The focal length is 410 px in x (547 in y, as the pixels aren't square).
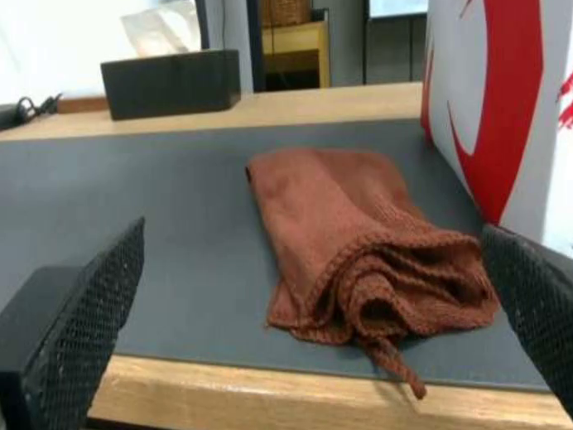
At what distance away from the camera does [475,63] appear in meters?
0.25

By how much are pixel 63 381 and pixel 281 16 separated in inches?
80.33

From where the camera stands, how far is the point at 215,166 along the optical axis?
17.52 inches

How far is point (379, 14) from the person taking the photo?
2028mm

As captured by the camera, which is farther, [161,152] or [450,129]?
[161,152]

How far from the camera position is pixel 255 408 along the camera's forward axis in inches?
6.51

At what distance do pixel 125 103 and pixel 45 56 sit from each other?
352 millimetres

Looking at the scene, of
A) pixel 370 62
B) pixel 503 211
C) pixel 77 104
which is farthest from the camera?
pixel 370 62

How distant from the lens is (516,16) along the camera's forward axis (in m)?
0.20

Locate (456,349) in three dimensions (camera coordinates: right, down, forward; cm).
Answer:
(6.9, 4.1, 16.4)

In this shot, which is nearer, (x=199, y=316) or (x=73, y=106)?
(x=199, y=316)

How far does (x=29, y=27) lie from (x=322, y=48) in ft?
4.58

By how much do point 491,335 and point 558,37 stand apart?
0.10 meters

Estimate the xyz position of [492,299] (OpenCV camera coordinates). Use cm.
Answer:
(9.0, 2.8, 18.0)

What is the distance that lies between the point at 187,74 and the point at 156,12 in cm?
9.4

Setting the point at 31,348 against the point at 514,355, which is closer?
the point at 31,348

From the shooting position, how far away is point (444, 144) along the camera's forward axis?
0.34 m

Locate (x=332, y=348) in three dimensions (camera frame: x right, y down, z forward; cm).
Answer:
(2.0, 4.4, 17.7)

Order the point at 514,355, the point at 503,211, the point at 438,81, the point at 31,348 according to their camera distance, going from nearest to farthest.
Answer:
the point at 31,348, the point at 514,355, the point at 503,211, the point at 438,81

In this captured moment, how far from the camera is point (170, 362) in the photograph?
7.29 inches

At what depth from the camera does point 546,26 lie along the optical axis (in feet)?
0.59

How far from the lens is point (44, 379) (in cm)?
7.1

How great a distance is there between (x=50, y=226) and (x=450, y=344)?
324 millimetres
